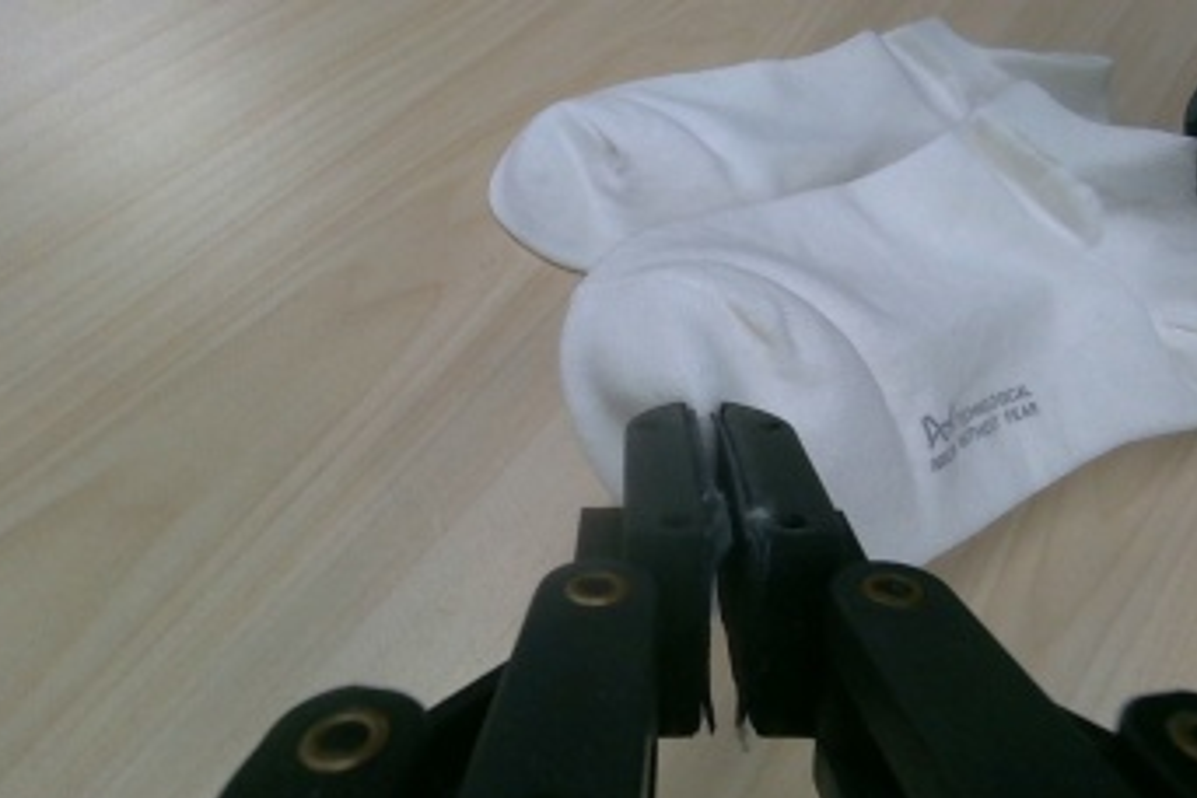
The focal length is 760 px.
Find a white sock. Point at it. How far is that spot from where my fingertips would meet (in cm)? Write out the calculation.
Where the fingertips would meet: pixel (695, 470), depth ≈ 11.4 cm
White sock: pixel (988, 309), depth ≈ 16.4 cm
Ahead = object depth − fingertip depth = 16.4 − 11.4 = 5.0 cm
Right of the fingertips ≈ 6.8 cm
Down from the fingertips ≈ -3.1 cm
Total distance = √(ahead² + right² + down²) = √(5.0² + 6.8² + (-3.1)²) = 9.0 cm
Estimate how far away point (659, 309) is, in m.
0.14
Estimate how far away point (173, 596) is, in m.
0.16
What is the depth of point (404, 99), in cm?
23.0
